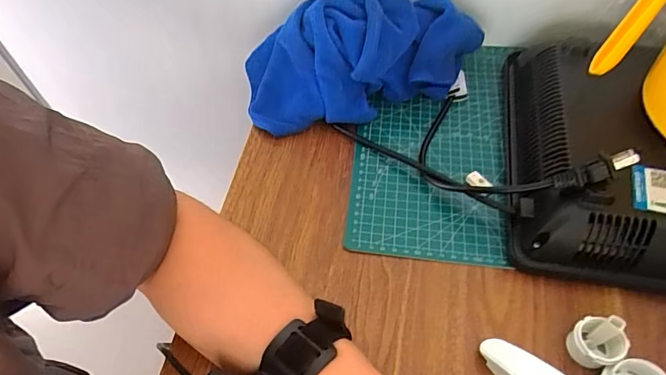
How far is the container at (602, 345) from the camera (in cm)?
32.9
